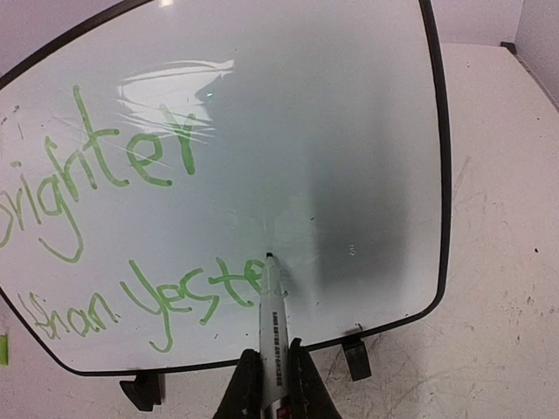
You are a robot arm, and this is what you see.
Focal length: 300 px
How far are the shiny whiteboard located at (348, 131) and pixel (86, 305) from each other? Round it.
Answer:
around 18 centimetres
Could you tell me how far apart the white marker located at (272, 319) and pixel (166, 355) really are? Round it.
Answer:
around 12 centimetres
what depth is the white marker located at (272, 319) at
Round it.
Answer:
around 10 centimetres
